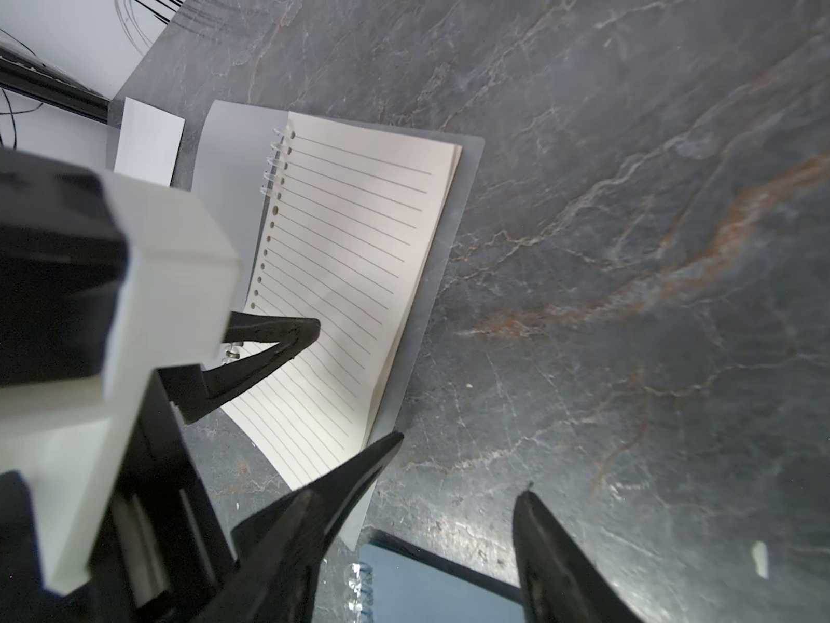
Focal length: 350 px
Along the approach vector, what's the offset from the TCP to the lined page at (357,202)?
14.1cm.
Could you tell me the side and height adjustment to line the gripper up with the lined page at (357,202)?
Left: 3.7cm and up: 5.0cm.
